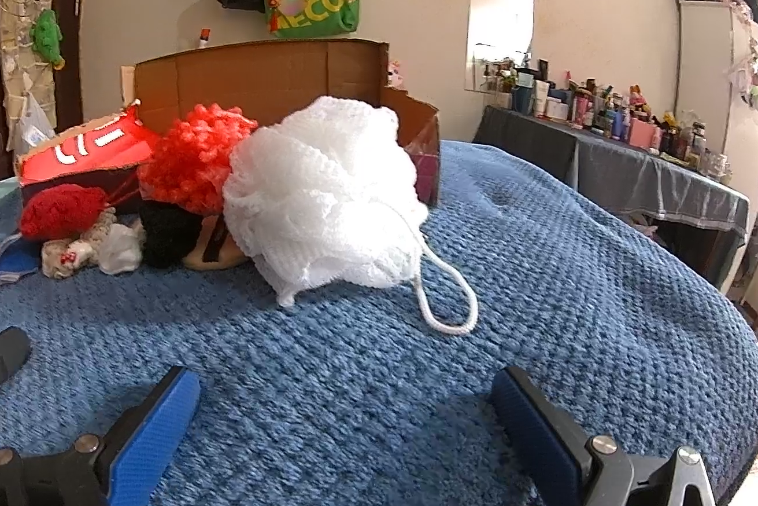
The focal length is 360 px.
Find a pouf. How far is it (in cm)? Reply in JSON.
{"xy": [326, 195], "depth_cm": 12.8}
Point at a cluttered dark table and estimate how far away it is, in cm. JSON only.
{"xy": [632, 167], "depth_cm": 71.8}
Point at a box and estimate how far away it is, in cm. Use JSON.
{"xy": [257, 79], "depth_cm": 41.0}
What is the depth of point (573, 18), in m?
1.03
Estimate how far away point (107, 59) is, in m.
1.12
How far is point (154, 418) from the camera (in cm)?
7.4
